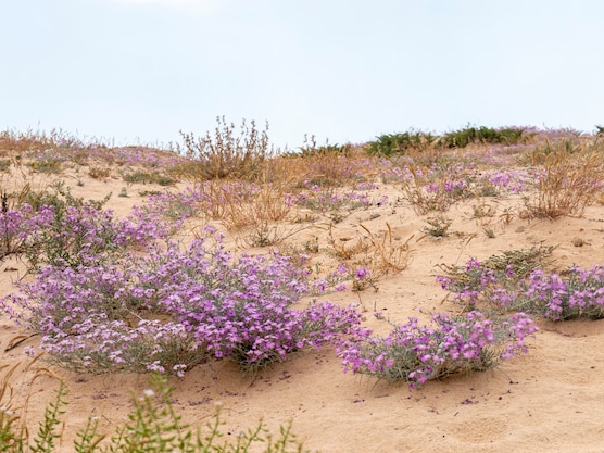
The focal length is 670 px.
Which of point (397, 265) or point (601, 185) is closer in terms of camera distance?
point (397, 265)

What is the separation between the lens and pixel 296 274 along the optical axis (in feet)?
17.3

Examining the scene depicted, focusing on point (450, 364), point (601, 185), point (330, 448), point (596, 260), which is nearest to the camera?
point (330, 448)

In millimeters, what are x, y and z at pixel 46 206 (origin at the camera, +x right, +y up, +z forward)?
(-2782, 213, 7306)

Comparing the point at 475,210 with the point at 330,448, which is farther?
the point at 475,210

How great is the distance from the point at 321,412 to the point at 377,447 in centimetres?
53

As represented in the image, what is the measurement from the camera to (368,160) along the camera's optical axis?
41.5 feet

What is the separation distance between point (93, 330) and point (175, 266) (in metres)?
0.71

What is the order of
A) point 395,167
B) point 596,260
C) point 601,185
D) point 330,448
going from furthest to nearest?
point 395,167
point 601,185
point 596,260
point 330,448

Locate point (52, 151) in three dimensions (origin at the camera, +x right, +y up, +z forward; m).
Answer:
(-5.01, 1.51, 13.51)

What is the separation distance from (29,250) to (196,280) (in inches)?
113

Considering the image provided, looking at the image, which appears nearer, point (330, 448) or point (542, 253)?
point (330, 448)

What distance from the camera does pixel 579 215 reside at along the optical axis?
631 centimetres

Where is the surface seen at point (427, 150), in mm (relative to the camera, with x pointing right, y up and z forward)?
(2598, 1574, 13803)

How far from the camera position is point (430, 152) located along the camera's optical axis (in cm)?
1325

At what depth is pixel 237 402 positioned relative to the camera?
3751 mm

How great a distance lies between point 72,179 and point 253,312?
8280 millimetres

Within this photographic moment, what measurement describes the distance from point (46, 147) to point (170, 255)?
35.9ft

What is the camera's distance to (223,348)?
4155 millimetres

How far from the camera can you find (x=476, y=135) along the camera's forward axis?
1749 cm

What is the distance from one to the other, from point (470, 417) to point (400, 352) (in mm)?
604

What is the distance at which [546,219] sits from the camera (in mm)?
6314

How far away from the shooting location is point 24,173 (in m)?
11.2
